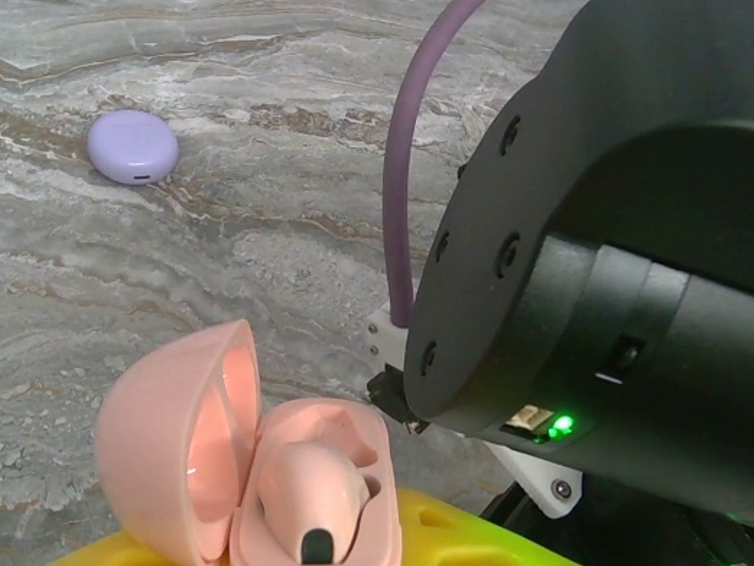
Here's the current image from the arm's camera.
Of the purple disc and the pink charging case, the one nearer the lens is the pink charging case.
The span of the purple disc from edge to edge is 1.9 inches.
